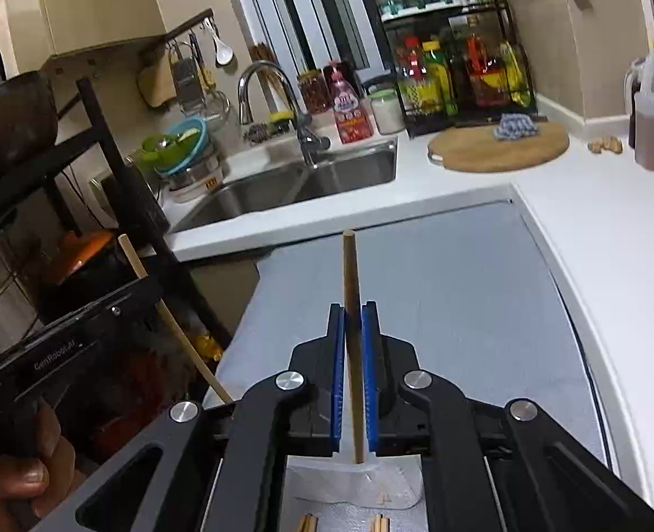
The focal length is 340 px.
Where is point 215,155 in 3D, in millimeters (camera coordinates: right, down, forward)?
(-423, -405, 1185)

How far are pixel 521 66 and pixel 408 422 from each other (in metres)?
1.014

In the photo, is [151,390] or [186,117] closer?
[151,390]

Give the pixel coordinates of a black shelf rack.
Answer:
(37, 170)

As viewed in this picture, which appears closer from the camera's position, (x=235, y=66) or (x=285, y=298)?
(x=285, y=298)

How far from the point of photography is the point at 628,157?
1.497 ft

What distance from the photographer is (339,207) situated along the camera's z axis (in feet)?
2.281

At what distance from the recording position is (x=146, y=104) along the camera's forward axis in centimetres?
116.7

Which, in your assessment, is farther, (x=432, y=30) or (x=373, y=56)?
(x=373, y=56)

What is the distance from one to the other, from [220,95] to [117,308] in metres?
1.185

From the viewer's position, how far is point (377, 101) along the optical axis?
984mm

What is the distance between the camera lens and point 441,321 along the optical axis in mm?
426

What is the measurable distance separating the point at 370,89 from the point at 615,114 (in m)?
0.767

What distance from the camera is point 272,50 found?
1.091 meters

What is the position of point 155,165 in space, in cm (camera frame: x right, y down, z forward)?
(-60.3, -33.1, 104.5)

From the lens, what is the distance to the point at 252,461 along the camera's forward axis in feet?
0.185

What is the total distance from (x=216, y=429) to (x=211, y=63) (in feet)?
4.280

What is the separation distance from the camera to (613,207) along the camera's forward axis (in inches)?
15.02
